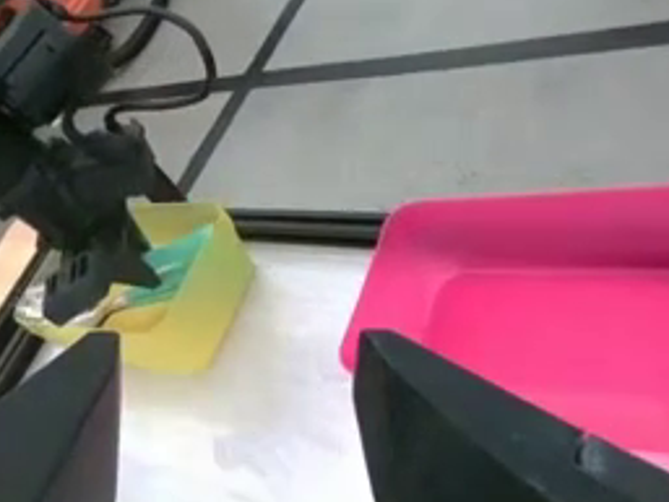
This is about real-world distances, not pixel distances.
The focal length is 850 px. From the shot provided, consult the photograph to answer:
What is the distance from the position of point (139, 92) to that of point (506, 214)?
8.059 ft

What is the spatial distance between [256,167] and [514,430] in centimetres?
220.3

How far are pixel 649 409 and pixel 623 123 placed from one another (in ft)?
4.759

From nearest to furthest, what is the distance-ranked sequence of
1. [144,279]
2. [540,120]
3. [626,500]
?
[626,500] < [144,279] < [540,120]

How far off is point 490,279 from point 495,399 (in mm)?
490

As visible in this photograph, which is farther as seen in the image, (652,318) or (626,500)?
(652,318)

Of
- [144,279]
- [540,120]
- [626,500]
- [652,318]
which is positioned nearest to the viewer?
[626,500]

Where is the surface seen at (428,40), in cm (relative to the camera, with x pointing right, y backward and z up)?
(22.9, -225.1, 54.6)

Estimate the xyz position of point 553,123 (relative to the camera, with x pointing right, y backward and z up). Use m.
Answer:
(0.437, -1.867, 0.267)

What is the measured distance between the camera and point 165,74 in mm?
2859

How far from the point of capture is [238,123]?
7.966 feet

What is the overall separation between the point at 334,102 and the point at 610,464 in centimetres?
223.2

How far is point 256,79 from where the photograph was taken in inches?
99.64

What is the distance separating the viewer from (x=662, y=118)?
5.698 feet

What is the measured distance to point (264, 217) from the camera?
69.5 cm

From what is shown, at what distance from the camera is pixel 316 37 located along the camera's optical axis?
8.260 ft

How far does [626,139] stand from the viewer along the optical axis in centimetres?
174.8

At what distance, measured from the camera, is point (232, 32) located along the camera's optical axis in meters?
2.795

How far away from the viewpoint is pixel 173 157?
98.00 inches

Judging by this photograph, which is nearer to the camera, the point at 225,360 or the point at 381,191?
the point at 225,360

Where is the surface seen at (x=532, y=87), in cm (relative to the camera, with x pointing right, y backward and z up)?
(41.9, -196.4, 36.3)

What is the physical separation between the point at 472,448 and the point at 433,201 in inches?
18.53

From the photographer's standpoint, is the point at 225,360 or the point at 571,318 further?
the point at 225,360
